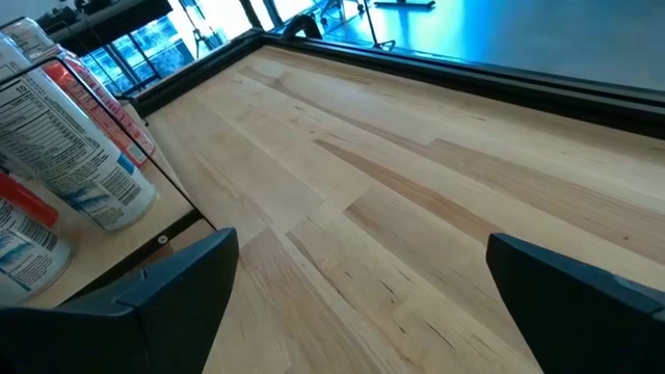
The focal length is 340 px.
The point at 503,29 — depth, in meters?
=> Approx. 2.201 m.
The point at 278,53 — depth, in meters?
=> Approx. 0.637 m.
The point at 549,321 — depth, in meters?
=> Approx. 0.083 m.
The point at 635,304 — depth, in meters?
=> Approx. 0.063 m.
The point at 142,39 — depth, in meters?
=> Approx. 3.230 m.
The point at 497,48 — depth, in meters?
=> Approx. 2.068 m.
